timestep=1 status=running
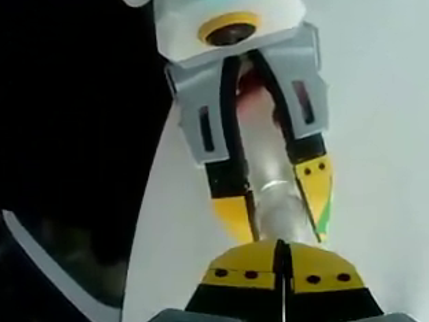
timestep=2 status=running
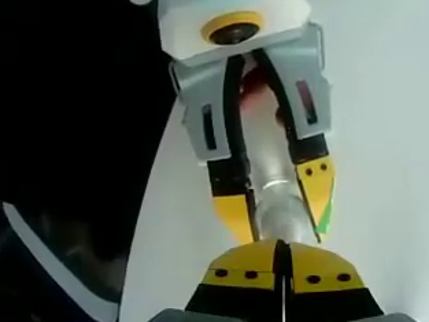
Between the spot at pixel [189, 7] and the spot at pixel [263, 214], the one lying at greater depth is the spot at pixel [263, 214].
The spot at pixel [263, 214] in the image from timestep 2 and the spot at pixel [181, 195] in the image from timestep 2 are 3.6 in apart.
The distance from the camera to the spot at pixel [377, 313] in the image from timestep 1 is 2.5 in.
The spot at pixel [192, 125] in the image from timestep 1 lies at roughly 6.6 in from the camera.
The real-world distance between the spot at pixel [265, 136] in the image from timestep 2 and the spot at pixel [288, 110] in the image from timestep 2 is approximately 3.0 in.
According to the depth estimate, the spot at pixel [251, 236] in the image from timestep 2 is 6.7 in from the camera.
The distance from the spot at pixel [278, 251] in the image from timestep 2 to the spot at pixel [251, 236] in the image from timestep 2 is 2.8 in.
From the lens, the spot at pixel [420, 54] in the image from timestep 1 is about 7.7 in away.
